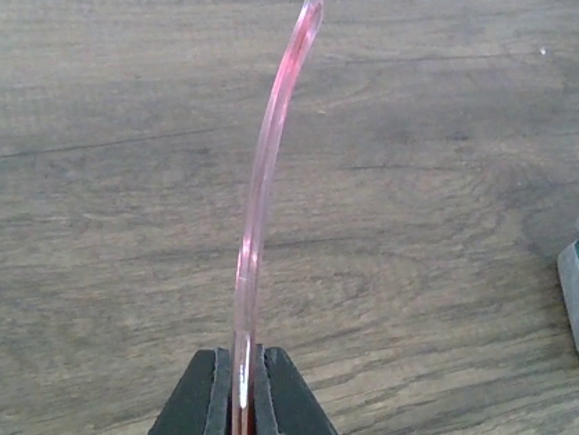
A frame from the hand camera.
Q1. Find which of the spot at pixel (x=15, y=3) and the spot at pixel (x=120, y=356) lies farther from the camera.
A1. The spot at pixel (x=15, y=3)

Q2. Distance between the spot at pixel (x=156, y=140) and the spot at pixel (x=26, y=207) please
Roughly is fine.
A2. 3 inches

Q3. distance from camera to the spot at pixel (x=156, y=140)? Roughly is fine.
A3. 11 inches

